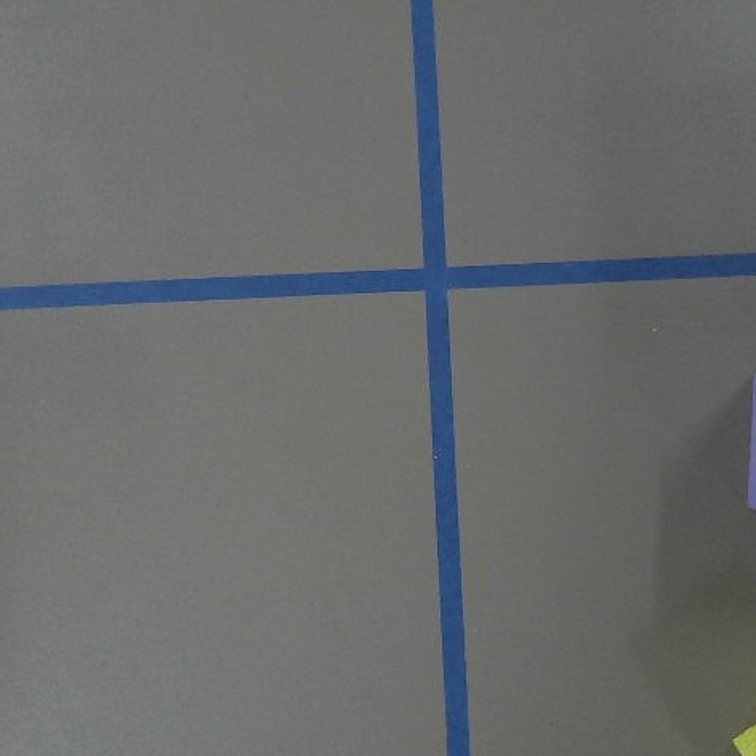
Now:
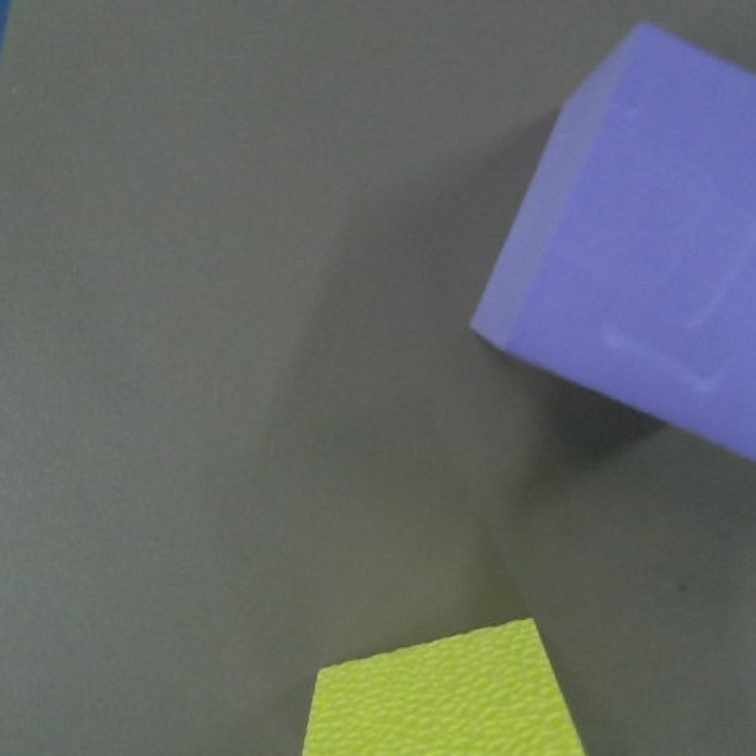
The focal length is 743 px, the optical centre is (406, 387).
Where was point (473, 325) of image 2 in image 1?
[750, 506]
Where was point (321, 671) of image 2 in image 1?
[734, 740]
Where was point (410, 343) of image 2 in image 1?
[717, 527]
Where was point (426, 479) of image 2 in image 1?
[753, 601]
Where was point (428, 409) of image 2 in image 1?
[739, 561]
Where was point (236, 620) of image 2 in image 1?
[672, 725]
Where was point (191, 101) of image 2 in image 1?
[561, 440]
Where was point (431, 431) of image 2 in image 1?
[746, 573]
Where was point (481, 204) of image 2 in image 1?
[728, 441]
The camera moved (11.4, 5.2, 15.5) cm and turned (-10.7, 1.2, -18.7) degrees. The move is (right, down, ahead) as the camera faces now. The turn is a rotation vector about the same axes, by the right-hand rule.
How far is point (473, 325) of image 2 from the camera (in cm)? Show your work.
In image 1: (750, 506)
Lens distortion: small
With the camera's turn undone = (750, 506) rotated by (10.7, -1.2, 18.7) degrees = (691, 466)
Disparity in x = 691 - 473 = 218 px
Pixels from centre = 691 - 406 = 285 px
Depth = (focal length * move right - pixels from centre * move ahead) / disparity = (743 * 11.4 - 285 * 15.5) / 218 = (8470.2 - 4417.5) / 218 = 4052.7 / 218 = 18.6 cm
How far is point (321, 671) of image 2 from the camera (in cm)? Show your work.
In image 1: (734, 740)
Lens distortion: small
With the camera's turn undone = (734, 740) rotated by (10.7, -1.2, 18.7) degrees = (594, 657)
Disparity in x = 594 - 321 = 273 px
Pixels from centre = 594 - 406 = 188 px
Depth = (focal length * move right - pixels from centre * move ahead) / disparity = (743 * 11.4 - 188 * 15.5) / 273 = (8470.2 - 2914) / 273 = 5556.2 / 273 = 20.4 cm
